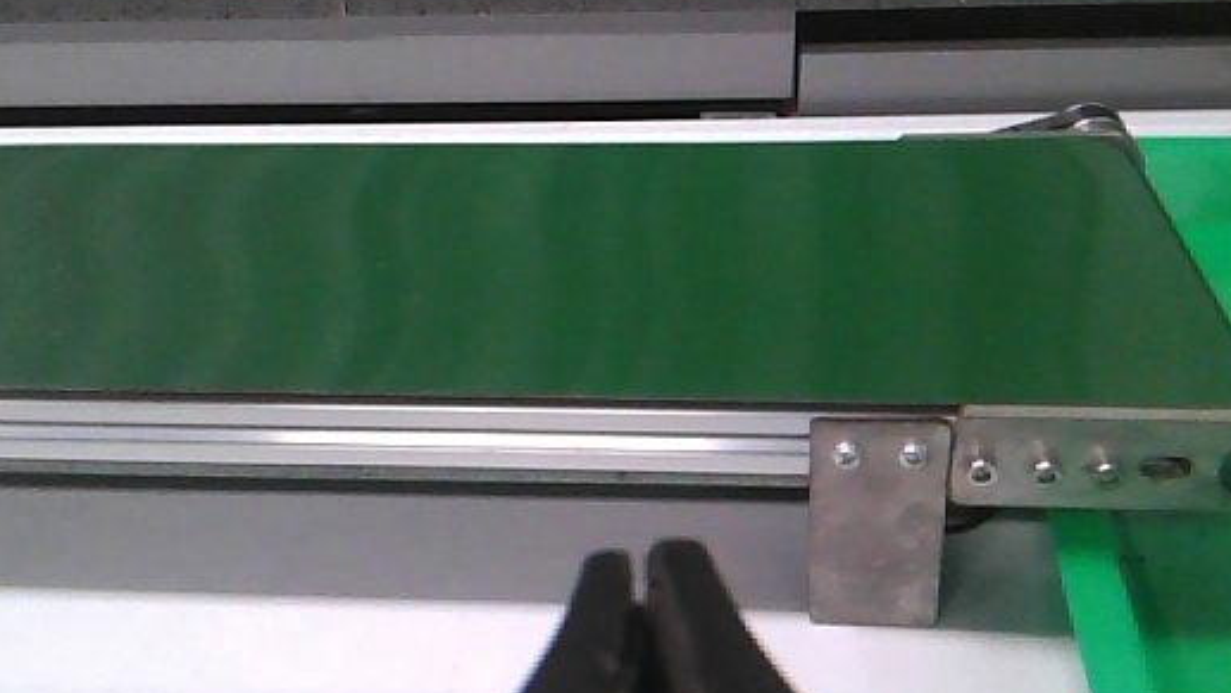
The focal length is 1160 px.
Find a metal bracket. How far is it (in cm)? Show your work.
Location: (877, 477)
Edges: (810, 521), (944, 521)
Span in the image = 944 - 810 = 134 px
True span ~ 3.3 cm
Distance from the camera = focal length * true span / span in the image = 1160 * 3.3 / 134 = 28.6 cm
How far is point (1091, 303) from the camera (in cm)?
31.4
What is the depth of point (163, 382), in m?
0.31
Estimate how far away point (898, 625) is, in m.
0.32
